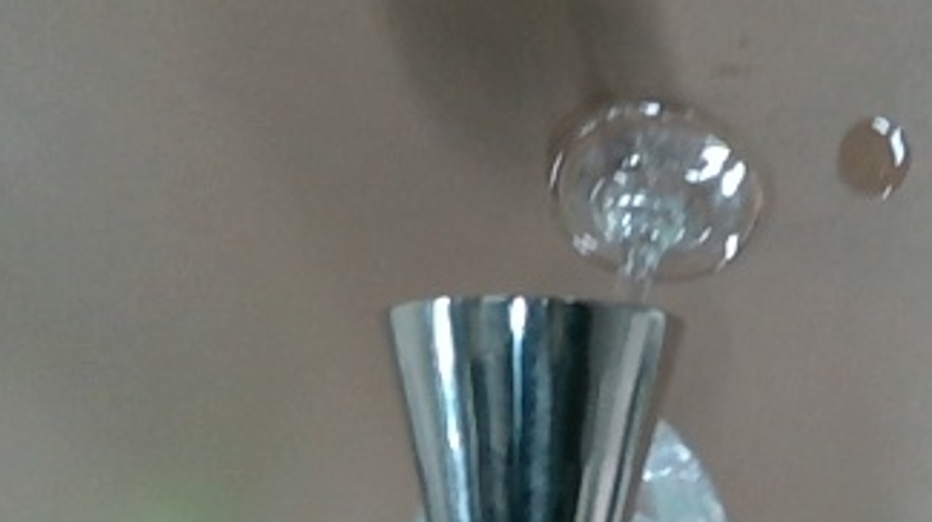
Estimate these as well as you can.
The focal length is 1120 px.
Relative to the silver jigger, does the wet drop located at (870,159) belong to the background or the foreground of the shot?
the background
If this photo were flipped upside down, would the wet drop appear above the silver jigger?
no
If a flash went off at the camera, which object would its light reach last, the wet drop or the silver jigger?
the wet drop
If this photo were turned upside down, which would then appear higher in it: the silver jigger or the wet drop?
the silver jigger
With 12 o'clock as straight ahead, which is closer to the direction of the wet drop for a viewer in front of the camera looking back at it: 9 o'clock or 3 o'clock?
9 o'clock
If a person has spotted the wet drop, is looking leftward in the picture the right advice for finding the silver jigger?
yes
